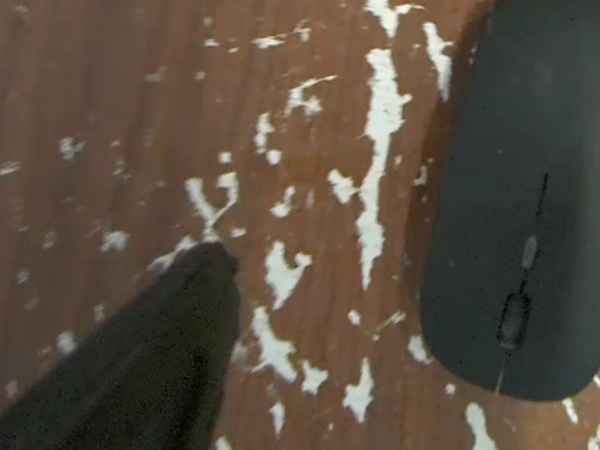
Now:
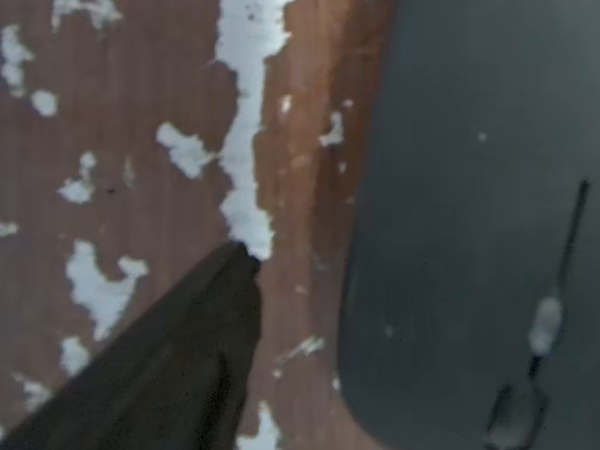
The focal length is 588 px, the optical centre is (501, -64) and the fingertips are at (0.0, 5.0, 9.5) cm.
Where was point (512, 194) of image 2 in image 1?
[513, 180]
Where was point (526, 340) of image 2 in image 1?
[520, 262]
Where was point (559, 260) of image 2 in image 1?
[535, 216]
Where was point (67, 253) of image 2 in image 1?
[268, 249]
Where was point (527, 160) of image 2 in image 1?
[520, 163]
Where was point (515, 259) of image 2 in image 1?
[514, 216]
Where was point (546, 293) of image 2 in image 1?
[530, 234]
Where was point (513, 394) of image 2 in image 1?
[513, 298]
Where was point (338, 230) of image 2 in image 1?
[419, 238]
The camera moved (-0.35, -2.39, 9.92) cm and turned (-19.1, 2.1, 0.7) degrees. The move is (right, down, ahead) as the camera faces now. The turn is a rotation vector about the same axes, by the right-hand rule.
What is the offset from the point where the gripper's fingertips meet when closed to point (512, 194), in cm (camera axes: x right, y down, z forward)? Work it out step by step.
Same point in image 1: (513, 180)
Lens distortion: small
Without the rotation = (513, 180) rotated by (19.1, -2.1, -0.7) degrees = (493, -29)
Parallax in y = -29 - 194 = -223 px
Pixels from centre = -29 - (-64) = 35 px
Depth = (focal length * move down - pixels from centre * move ahead) / parallax = (588 * (-2.39) - 35 * 9.92) / (-223) = (-1405.32 - 347.2) / (-223) = -1752.52 / (-223) = 7.9 cm
Right of the camera: about 0.2 cm
Down from the camera: about 3.2 cm
Offset = (right, down, depth) - fingertips = (0.2, 3.2, 7.9) - (0.0, 5.0, 9.5) = (0.2, -1.8, -1.6) cm
If I closed now, would that point be between the fingertips? no
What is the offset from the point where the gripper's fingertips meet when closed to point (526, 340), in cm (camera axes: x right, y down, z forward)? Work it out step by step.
Same point in image 1: (520, 262)
Lens distortion: small
Without the rotation = (520, 262) rotated by (19.1, -2.1, -0.7) degrees = (500, 38)
Parallax in y = 38 - 340 = -302 px
Pixels from centre = 38 - (-64) = 102 px
Depth = (focal length * move down - pixels from centre * move ahead) / parallax = (588 * (-2.39) - 102 * 9.92) / (-302) = (-1405.32 - 1011.84) / (-302) = -2417.16 / (-302) = 8.0 cm
Right of the camera: about 0.3 cm
Down from the camera: about 5.2 cm
Offset = (right, down, depth) - fingertips = (0.3, 5.2, 8.0) - (0.0, 5.0, 9.5) = (0.3, 0.2, -1.5) cm
If I closed now, would that point be between the fingertips? yes
